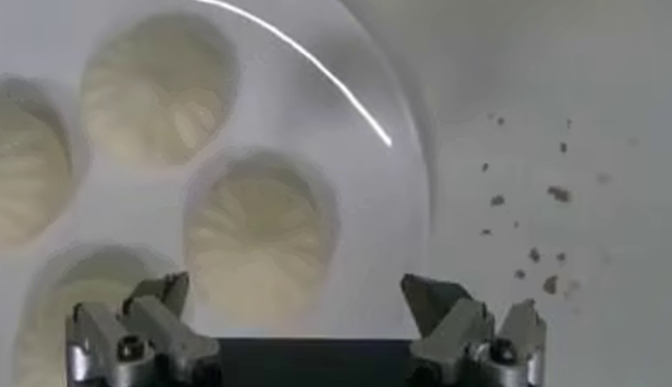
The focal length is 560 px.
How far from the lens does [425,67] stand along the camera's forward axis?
35.8cm

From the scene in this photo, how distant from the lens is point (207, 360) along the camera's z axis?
0.147 m

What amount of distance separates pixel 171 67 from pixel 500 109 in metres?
0.208

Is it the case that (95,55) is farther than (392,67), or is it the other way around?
(392,67)

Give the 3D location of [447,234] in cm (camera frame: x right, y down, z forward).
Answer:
(6.7, 2.5, 35.8)

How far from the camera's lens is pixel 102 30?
0.307 meters

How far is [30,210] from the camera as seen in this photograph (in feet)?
0.989

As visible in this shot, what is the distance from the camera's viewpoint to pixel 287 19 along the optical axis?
322mm

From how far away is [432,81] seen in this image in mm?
359

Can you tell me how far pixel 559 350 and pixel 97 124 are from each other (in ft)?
1.022

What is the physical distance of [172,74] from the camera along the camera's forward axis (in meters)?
0.318

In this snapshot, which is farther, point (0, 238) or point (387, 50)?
point (387, 50)

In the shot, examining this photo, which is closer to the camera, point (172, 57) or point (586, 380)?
point (172, 57)

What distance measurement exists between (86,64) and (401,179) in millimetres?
195

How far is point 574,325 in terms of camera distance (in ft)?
1.226

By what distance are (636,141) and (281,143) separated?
234 millimetres

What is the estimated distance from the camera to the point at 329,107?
333 millimetres

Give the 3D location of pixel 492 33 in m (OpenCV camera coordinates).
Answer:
(0.100, -0.103, 0.369)

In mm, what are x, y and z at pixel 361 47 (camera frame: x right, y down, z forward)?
(14, -85, 325)

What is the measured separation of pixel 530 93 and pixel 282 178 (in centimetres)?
17.0

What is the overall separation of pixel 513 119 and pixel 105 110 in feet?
0.826
